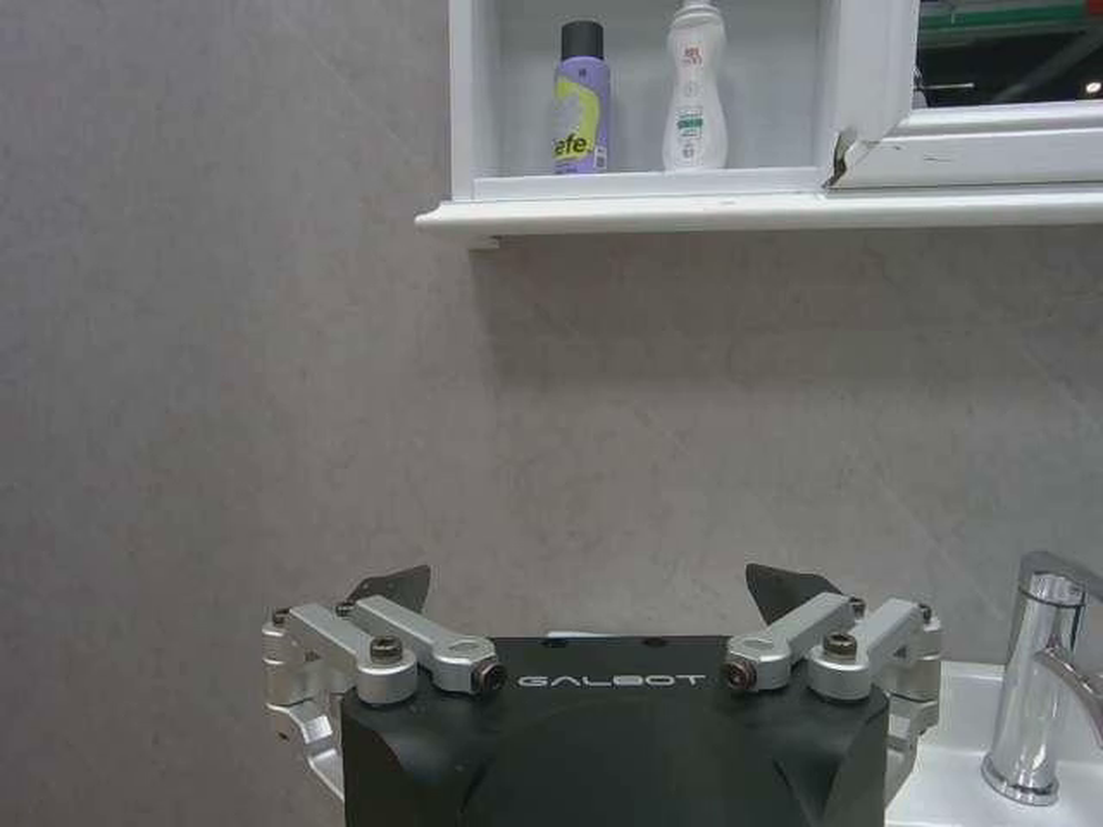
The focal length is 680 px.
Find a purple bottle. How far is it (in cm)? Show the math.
Location: (583, 93)
Edge pixels: (555, 97), (609, 97)
Apparent size = 609 - 555 = 54 px
Physical size ≈ 4.2 cm
Distance = focal length · physical size / apparent size = 680 · 4.2 / 54 = 52.9 cm
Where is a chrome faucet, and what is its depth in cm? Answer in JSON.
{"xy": [1055, 586], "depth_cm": 47.6}
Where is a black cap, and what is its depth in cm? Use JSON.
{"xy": [583, 35], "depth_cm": 52.6}
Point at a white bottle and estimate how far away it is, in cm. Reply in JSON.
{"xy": [695, 142], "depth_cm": 49.8}
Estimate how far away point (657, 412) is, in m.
0.610
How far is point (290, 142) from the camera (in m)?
0.635
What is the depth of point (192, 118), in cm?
64.9
